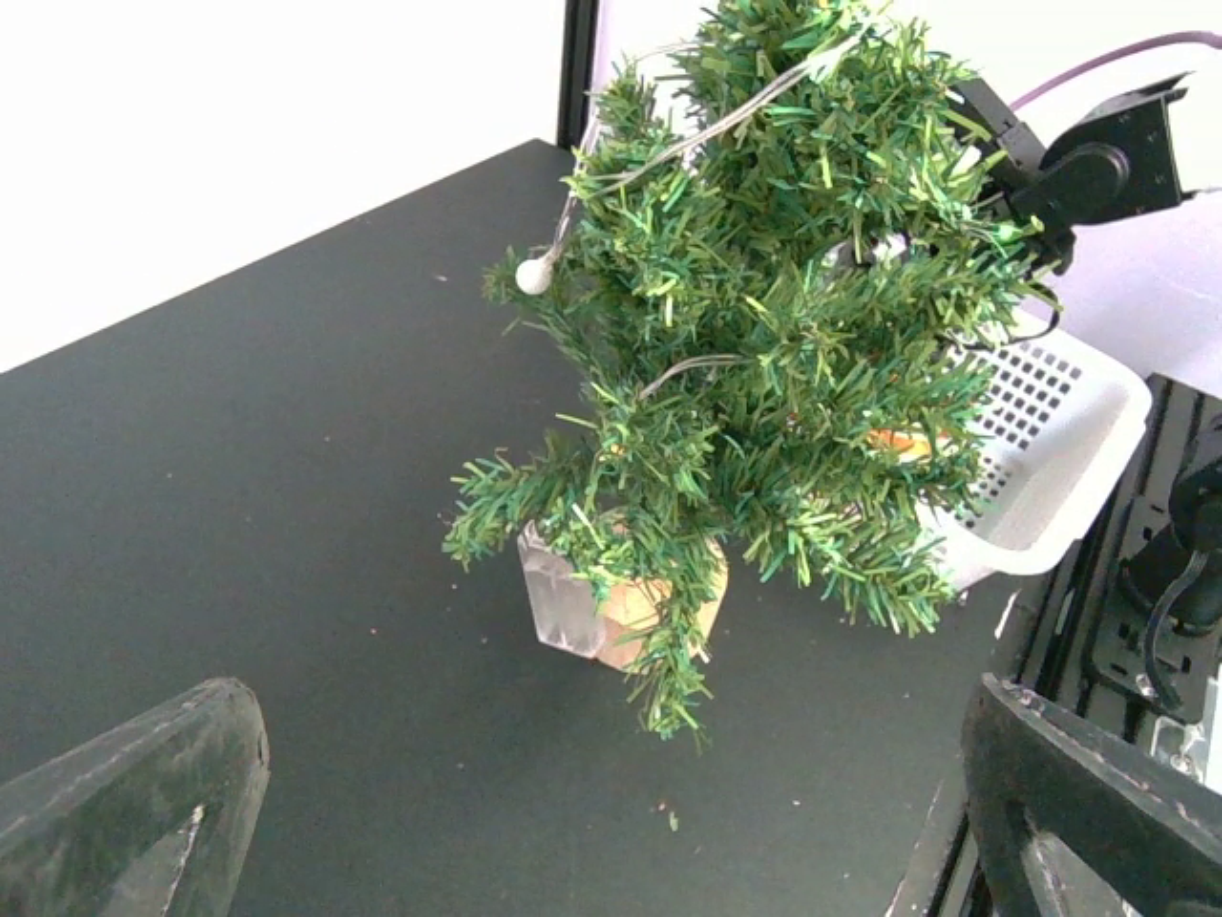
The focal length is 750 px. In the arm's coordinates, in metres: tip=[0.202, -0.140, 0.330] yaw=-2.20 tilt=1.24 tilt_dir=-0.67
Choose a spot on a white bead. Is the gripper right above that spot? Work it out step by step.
White bead: pixel (531, 276)
Going straight down, the gripper lands: below the image
Error right in the image ≈ -0.031 m
Error up in the image ≈ 0.250 m
Image right, in the arm's axes = (cos(yaw), sin(yaw)) = (cos(-2.20), sin(-2.20)) = (-0.589, -0.808)
Image up, in the arm's axes = (-sin(yaw), cos(yaw)) = (0.808, -0.589)
Move = error right × image right + error up × image up = -0.031 × (-0.589, -0.808) + 0.250 × (0.808, -0.589) = (0.220, -0.122) m
Goal = tip + move = (0.202, -0.140) + (0.220, -0.122) = (0.422, -0.262) m
Distance to move = √(0.220² + (-0.122)²) = 0.252 m
Lined up (within 0.02 m)? 0.252 ≥ 0.02, so no
